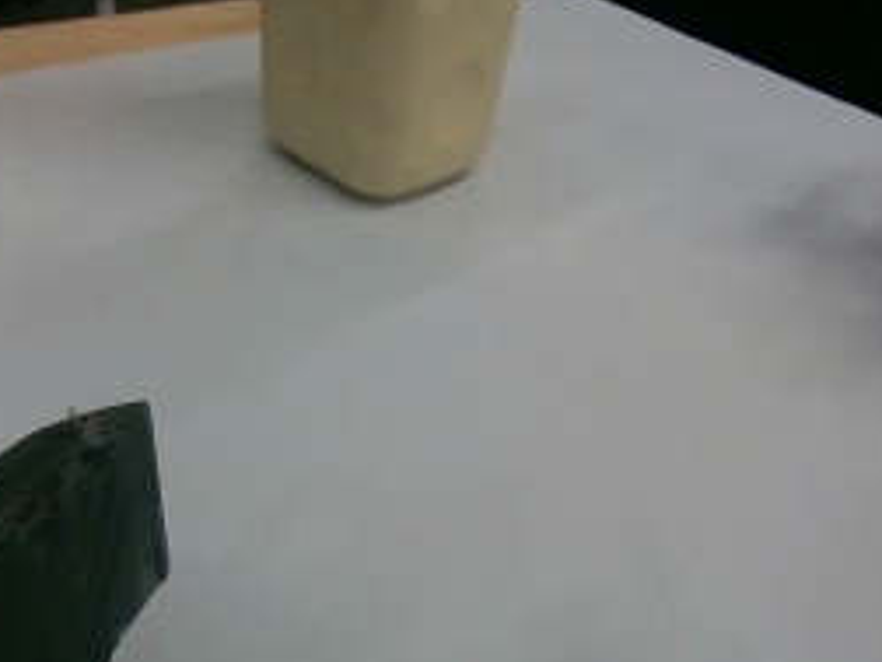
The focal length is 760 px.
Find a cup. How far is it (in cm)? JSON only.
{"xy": [383, 82], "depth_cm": 27.8}
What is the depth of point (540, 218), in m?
0.34
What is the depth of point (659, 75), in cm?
51.6
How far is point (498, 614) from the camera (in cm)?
18.9
